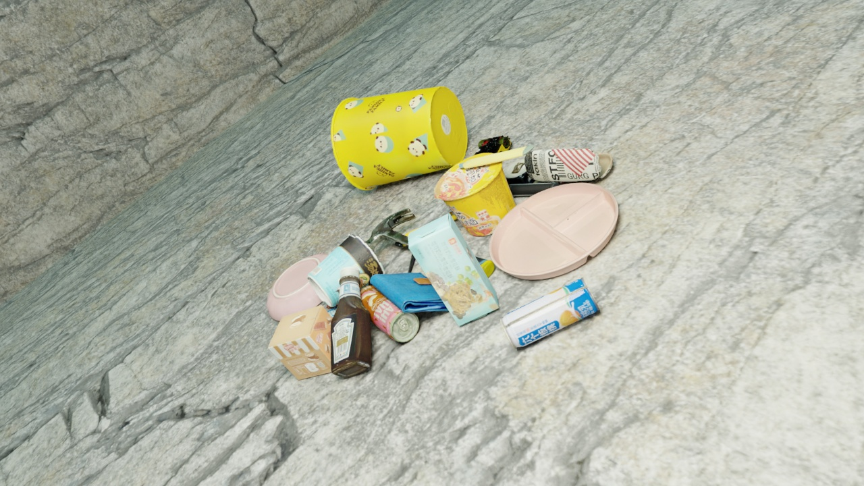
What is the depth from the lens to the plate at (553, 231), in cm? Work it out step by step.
Opposite edges: (492, 261), (615, 199)
Actual size across the view ≈ 23.5 cm
Size in pixels = √((615 - 492)² + (261 - 199)²) = 138 px
Focal length ≈ 620 px
Distance from the camera = focal length · actual size / size in pixels = 620 · 23.5 / 138 = 105.6 cm
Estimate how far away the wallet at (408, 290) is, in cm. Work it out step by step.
Opposite edges: (370, 278), (447, 310)
Actual size across the view ≈ 14.5 cm
Size in pixels = √((447 - 370)² + (310 - 278)²) = 83 px
Distance from the camera = focal length · actual size / size in pixels = 620 · 14.5 / 83 = 108.3 cm
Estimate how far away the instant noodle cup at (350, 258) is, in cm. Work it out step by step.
Opposite edges: (314, 291), (373, 250)
Actual size across the view ≈ 13.7 cm
Size in pixels = √((373 - 314)² + (291 - 250)²) = 72 px
Distance from the camera = focal length · actual size / size in pixels = 620 · 13.7 / 72 = 118.0 cm
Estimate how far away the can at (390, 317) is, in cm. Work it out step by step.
Opposite edges: (361, 292), (418, 331)
Actual size across the view ≈ 12.3 cm
Size in pixels = √((418 - 361)² + (331 - 292)²) = 69 px
Distance from the camera = focal length · actual size / size in pixels = 620 · 12.3 / 69 = 110.5 cm
